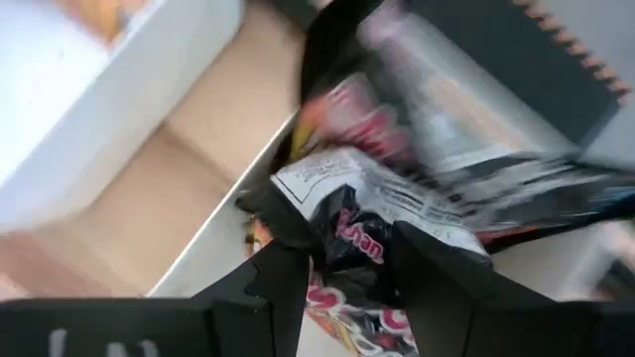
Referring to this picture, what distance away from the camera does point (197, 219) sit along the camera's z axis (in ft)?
0.662

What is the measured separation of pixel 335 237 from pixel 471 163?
61 mm

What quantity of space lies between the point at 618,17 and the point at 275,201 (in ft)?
0.912

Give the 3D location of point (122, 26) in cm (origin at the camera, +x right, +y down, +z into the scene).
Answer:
(-9.6, -7.5, 15.5)

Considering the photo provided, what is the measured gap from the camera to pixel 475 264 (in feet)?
0.238

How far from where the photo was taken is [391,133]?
0.117 m

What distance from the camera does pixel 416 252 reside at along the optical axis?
3.27 inches

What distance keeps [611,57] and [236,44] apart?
0.832 ft

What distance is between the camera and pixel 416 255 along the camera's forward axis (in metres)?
0.083

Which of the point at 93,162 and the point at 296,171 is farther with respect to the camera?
the point at 93,162

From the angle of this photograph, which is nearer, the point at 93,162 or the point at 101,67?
the point at 101,67

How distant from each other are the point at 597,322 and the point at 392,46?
3.67 inches

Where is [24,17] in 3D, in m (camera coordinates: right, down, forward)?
(-0.178, -0.099, 0.192)

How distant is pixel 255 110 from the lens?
204 millimetres

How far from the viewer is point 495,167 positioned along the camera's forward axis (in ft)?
0.372

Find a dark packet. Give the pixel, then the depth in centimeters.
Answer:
[353,243], 8.9 centimeters

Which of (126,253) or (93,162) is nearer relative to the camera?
(93,162)

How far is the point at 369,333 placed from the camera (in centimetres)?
9.7
